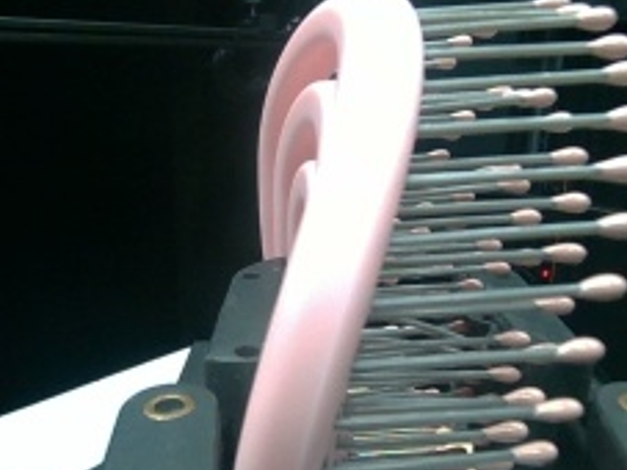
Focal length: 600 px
- Let me know whether pixel x=70, y=297 is farther from the camera than 200 cm.
- nope
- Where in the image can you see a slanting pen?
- The camera can't see the slanting pen from here.
- Who's closer to the camera, the pink hairbrush located at x=330, y=297 or pixel x=183, y=53? Tell me briefly.
- The closer one is the pink hairbrush located at x=330, y=297.
- Distance of pixel x=84, y=29 from the lens? Tell me briefly.
- 111.6 cm or so.
